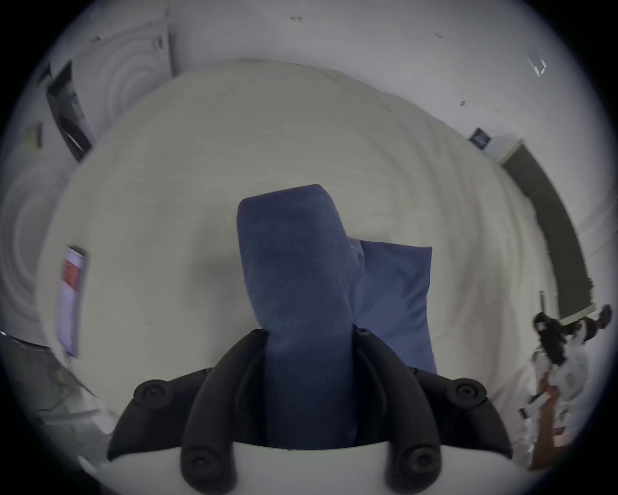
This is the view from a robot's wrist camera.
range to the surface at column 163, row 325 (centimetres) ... 14.0
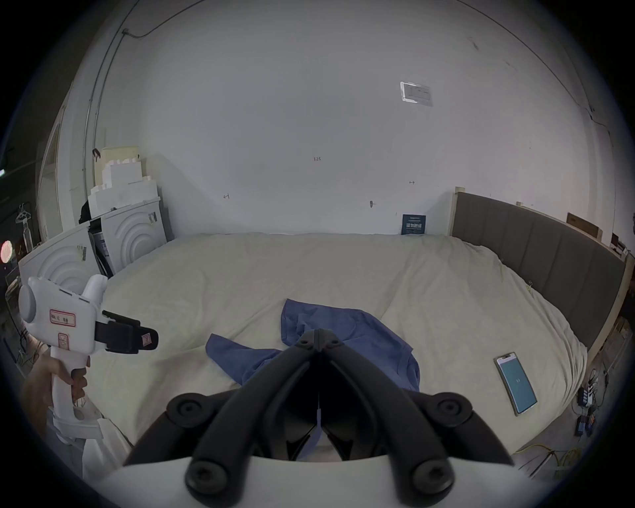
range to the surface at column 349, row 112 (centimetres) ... 92.9
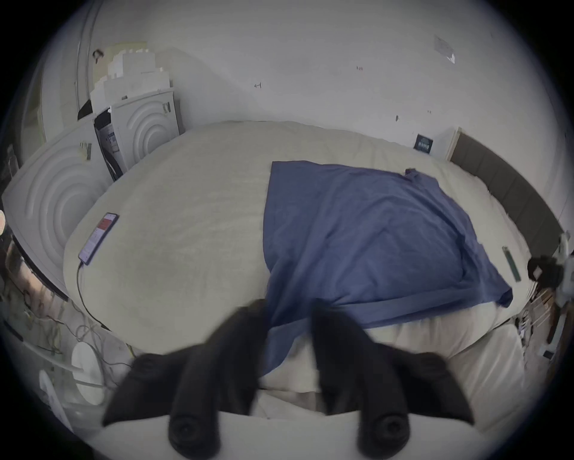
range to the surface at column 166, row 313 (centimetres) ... 18.2
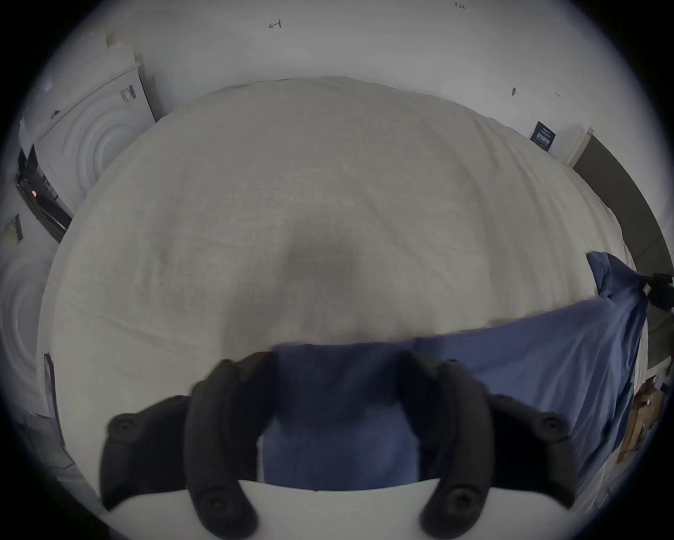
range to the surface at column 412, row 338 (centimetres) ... 10.9
